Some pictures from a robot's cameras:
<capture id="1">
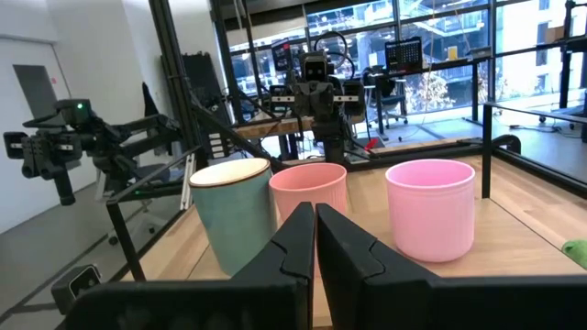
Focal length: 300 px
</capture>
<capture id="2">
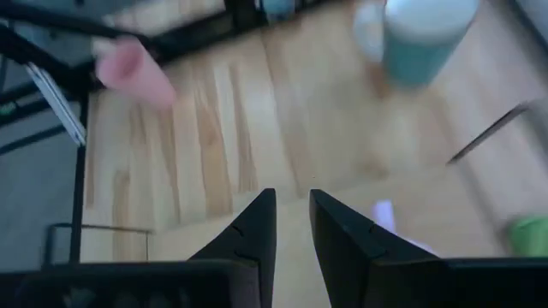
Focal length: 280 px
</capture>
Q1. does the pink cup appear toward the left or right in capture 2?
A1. Left

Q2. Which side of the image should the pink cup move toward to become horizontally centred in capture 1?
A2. Left

